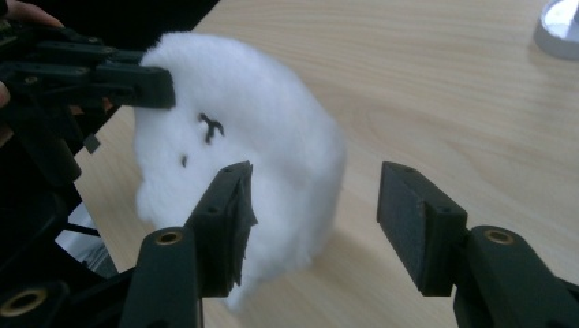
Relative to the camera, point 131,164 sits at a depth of 14.5 in.
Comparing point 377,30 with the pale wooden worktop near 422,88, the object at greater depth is point 377,30.
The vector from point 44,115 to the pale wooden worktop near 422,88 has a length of 10.3 in.
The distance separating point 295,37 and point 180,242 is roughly 13.4 in.
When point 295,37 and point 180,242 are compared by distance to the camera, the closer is point 180,242.
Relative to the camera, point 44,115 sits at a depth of 6.1 in.
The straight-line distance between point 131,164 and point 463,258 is 15.1 in.
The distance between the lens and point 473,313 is 2.6 in.
